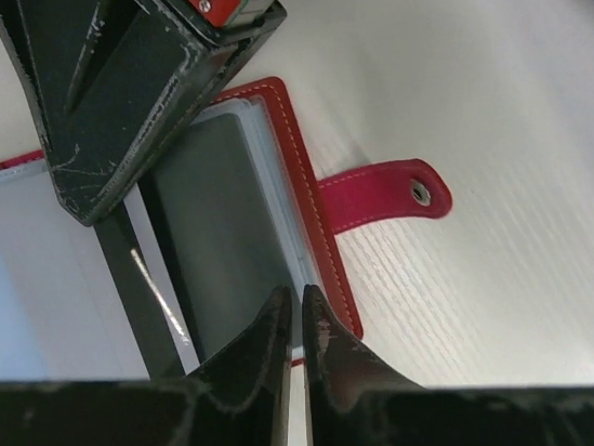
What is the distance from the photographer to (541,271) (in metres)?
0.187

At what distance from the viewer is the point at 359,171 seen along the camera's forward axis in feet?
0.563

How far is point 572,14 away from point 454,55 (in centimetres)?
5.0

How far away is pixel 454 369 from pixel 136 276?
129 mm

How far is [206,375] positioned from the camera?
78mm

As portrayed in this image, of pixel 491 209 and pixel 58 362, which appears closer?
pixel 58 362

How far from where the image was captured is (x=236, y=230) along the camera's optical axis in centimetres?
16.3

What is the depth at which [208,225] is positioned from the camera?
6.36 inches

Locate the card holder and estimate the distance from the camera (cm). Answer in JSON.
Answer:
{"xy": [304, 172], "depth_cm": 16.9}

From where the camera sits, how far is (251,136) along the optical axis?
0.162 meters

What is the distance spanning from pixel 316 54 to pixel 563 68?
9.7 centimetres

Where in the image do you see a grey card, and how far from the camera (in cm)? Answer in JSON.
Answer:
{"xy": [225, 232], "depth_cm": 16.3}

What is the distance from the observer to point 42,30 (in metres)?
0.115

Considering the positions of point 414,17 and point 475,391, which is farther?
point 414,17

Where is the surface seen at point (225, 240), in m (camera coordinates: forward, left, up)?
(0.163, 0.025, -0.006)

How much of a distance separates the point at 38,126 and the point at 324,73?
96 mm

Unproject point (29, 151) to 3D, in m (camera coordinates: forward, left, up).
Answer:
(0.164, 0.093, 0.025)

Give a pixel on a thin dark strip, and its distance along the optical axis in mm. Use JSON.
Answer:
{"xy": [140, 291], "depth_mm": 160}

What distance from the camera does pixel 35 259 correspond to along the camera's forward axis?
0.157 meters
